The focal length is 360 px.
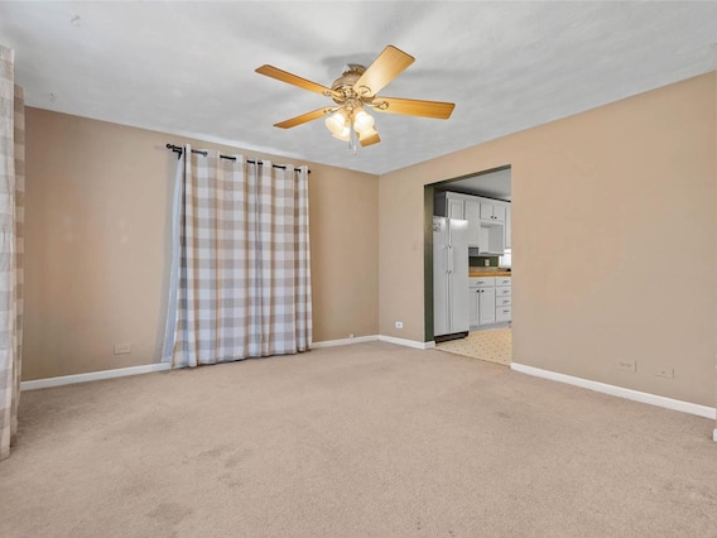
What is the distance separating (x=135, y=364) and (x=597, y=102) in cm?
487

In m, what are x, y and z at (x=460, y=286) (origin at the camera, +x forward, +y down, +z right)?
(5.56, 0.26, 1.52)

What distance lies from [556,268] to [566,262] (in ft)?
0.35

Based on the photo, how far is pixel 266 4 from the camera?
192cm

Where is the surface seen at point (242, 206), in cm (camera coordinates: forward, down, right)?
(407, -71, -132)

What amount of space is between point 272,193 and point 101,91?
188cm

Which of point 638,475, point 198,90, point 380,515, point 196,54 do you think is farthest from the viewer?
point 198,90

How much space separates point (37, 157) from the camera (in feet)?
10.1

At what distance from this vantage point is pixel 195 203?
3.77 m

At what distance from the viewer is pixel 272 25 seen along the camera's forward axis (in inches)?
82.0

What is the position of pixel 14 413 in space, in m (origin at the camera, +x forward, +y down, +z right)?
(2.10, 0.88, -2.08)

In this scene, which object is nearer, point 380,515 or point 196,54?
point 380,515

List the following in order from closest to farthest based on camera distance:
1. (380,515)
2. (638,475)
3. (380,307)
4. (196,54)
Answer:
(380,515) → (638,475) → (196,54) → (380,307)

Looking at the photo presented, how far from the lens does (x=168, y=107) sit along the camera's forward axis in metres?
3.13

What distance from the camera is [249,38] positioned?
2.20 meters

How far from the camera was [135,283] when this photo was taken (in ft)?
11.6

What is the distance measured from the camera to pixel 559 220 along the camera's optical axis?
11.5 feet

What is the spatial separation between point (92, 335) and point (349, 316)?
2997 millimetres

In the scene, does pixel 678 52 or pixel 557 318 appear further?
pixel 557 318

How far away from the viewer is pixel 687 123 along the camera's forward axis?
2792 mm

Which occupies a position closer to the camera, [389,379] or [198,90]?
[198,90]

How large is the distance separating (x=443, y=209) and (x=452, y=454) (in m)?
4.02

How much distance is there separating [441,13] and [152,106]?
2.51 metres
